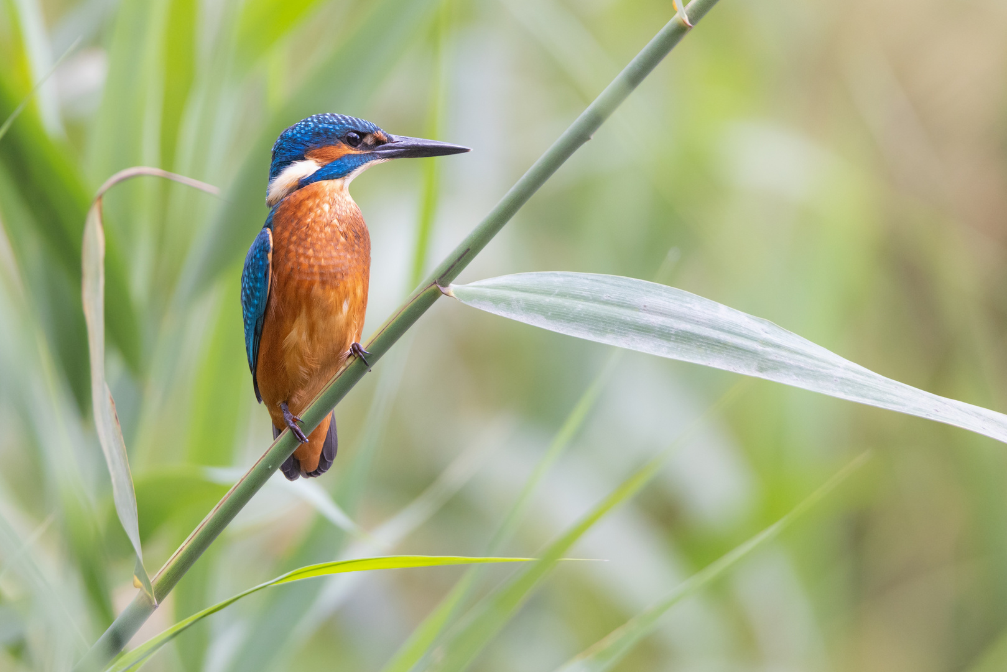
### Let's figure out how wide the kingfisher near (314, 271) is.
Roughly 48 millimetres.

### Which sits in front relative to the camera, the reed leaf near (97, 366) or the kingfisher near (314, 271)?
The reed leaf.

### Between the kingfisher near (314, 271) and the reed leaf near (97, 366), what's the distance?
Roughly 92 millimetres.

